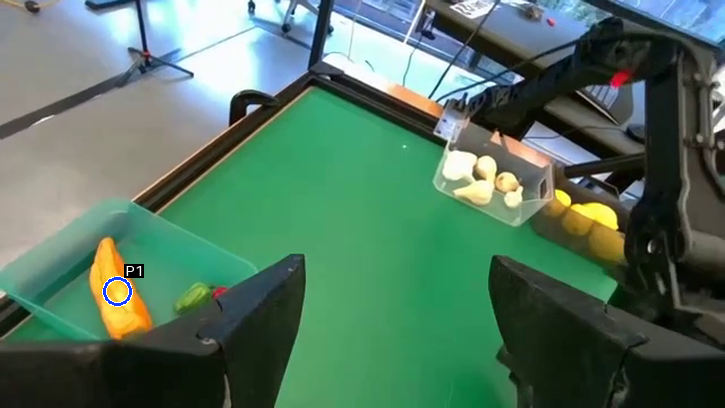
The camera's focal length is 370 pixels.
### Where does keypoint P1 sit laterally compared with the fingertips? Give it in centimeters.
25.6 centimetres left

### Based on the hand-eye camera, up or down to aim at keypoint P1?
down

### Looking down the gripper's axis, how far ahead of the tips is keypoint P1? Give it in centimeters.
21.1 centimetres

